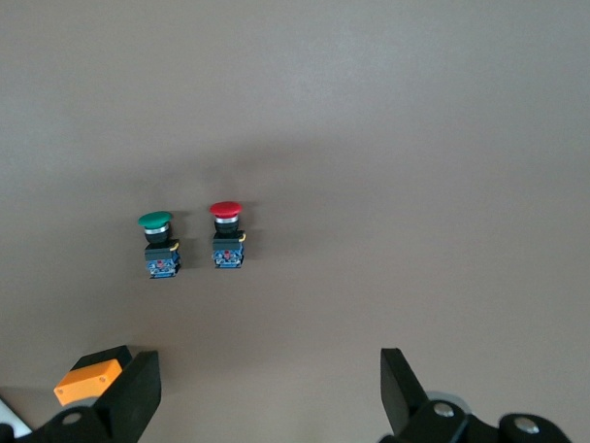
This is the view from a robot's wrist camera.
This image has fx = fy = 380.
The estimated depth of the surface at (433, 335) from the camera is 20.9 inches.
Looking through the camera, the surface at (60, 102) is about 17.0 inches away.
The surface at (540, 121) appears at a camera distance of 17.6 inches.
The distance between the lens and the surface at (368, 47) is 16.6 inches.
The z-distance from the camera to the surface at (421, 393) is 4.5 inches.
